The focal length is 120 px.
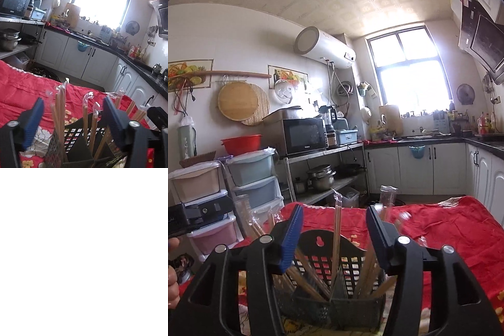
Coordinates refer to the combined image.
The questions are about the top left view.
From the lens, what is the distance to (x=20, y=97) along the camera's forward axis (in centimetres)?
38.7

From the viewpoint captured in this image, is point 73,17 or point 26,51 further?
point 73,17

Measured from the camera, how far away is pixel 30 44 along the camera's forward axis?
158.1 centimetres

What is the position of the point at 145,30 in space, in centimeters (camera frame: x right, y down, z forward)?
(131.0, -104.9, 215.4)

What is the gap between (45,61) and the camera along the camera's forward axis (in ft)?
6.345

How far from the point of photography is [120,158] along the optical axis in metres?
0.249

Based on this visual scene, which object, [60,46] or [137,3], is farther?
[137,3]

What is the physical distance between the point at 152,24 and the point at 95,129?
2562 mm

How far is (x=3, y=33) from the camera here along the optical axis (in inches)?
37.21

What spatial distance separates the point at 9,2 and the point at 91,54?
4.581 feet

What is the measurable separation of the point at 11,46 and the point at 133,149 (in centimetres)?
131.5

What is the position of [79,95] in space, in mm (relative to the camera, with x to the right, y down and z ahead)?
(-20, 52, 559)

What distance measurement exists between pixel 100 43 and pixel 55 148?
199.4 centimetres

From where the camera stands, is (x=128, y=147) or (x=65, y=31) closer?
(x=128, y=147)

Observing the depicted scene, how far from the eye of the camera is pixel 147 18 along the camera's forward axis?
6.785 feet

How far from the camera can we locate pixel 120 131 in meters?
0.078

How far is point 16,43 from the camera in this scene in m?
1.079

